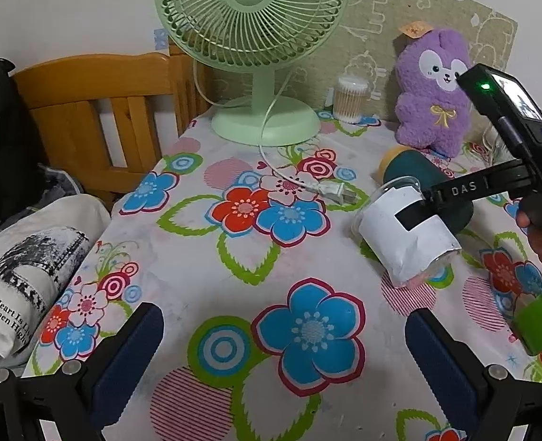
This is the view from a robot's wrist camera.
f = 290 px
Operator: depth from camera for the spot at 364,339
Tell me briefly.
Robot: Roughly 19.9 centimetres.
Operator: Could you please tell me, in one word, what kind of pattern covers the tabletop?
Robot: Floral
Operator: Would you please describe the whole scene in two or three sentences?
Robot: A table with a colourful patterned covering stands near a brick wall, with a wooden seat back to the left. A pale green fan, a purple plush toy and a few cylindrical objects sit towards the back and right of the table. Two dark gripper jaws reach in from the bottom corners, and a black jointed piece of equipment with knobs is on the right.
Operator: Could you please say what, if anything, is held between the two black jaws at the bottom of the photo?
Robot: Nothing; the jaws are open.
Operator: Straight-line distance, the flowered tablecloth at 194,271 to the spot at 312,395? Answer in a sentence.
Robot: It comes to 13.9 centimetres.
